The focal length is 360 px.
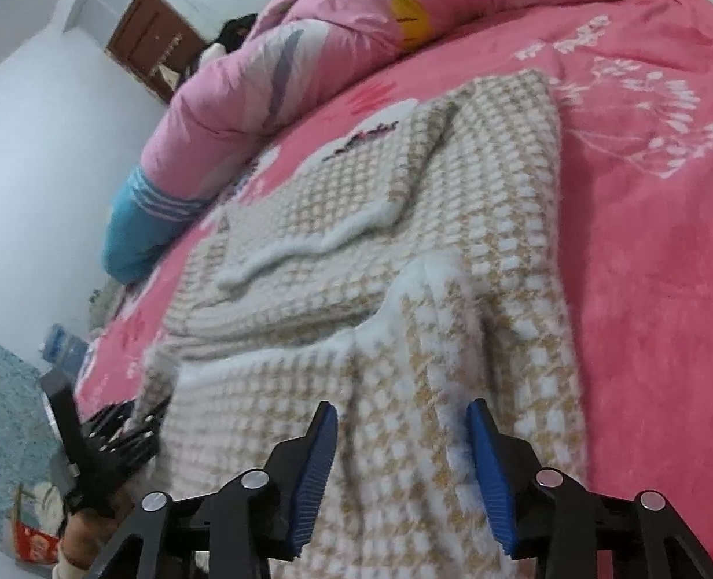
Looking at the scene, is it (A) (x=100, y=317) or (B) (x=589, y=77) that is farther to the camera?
(A) (x=100, y=317)

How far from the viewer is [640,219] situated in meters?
0.146

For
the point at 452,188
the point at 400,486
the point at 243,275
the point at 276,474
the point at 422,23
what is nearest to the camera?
the point at 276,474

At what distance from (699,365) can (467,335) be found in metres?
0.108

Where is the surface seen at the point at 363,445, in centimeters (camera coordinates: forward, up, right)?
(15.4, -7.2, 0.2)

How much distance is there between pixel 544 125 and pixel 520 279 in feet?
0.410

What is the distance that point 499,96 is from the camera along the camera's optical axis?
22.4cm

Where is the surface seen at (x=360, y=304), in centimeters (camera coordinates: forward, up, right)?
(20.2, -0.8, 0.2)

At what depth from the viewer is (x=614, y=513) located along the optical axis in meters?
0.056

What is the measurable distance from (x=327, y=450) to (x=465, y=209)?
0.145 m

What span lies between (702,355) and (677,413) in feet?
0.096

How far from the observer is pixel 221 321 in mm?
291

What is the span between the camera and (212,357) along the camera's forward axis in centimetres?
29.7

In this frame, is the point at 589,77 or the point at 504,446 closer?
the point at 504,446

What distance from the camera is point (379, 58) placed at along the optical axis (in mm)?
580

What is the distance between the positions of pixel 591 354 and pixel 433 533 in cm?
10.3

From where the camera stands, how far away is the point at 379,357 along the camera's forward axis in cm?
16.6

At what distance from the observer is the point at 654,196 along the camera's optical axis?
0.481ft

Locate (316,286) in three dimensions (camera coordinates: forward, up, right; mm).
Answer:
(225, 2, -25)

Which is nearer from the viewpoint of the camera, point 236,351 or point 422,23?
point 236,351

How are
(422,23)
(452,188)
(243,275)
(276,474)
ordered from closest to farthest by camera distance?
(276,474), (452,188), (243,275), (422,23)

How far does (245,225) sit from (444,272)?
273mm

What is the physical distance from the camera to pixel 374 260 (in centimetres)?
21.0
